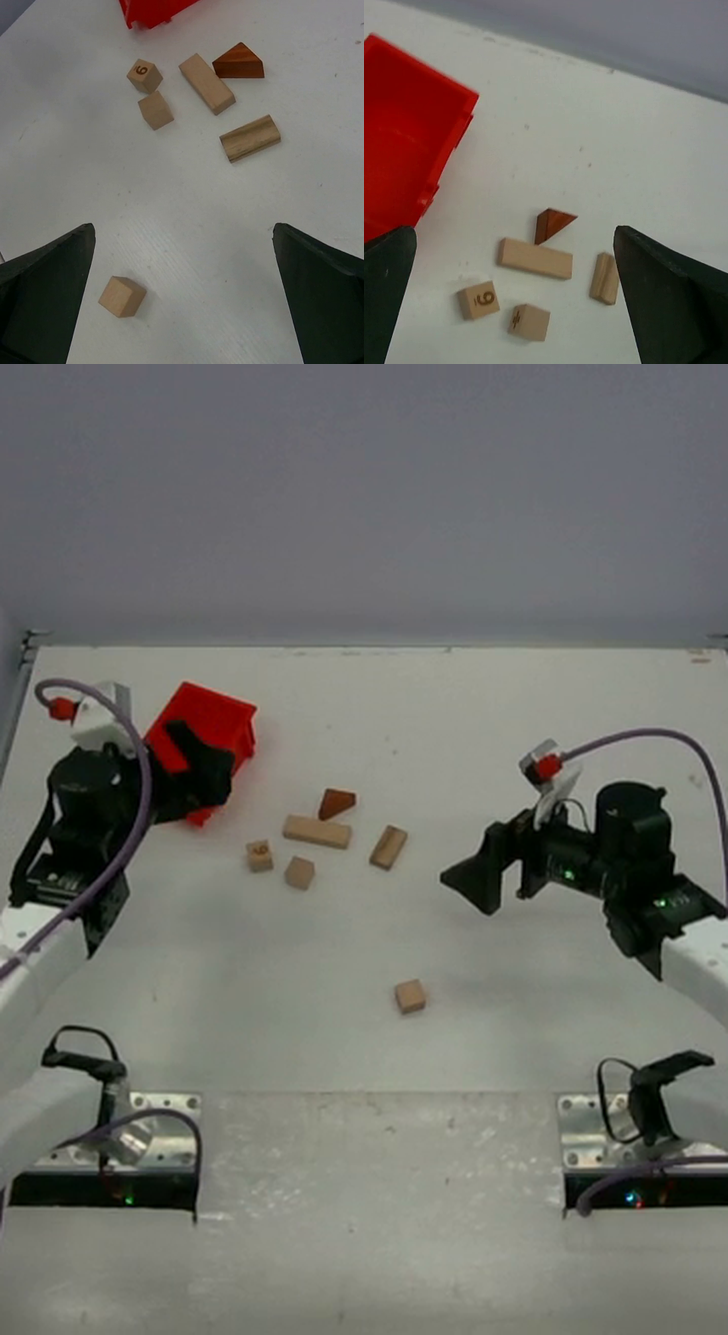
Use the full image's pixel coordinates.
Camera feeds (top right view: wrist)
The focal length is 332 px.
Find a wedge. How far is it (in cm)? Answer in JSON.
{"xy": [553, 223], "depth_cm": 38.8}
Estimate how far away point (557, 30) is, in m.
0.543
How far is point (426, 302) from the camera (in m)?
0.323
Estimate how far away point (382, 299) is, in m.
0.117
